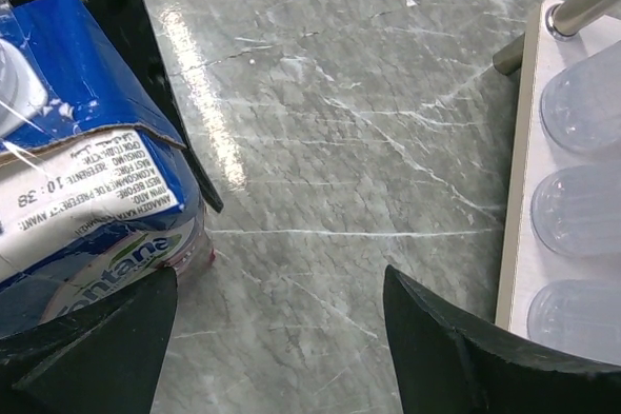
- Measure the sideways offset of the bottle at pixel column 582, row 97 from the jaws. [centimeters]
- It comes to 20.6 centimeters to the right.
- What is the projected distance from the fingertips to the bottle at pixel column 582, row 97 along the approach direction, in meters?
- Looks like 0.171 meters.
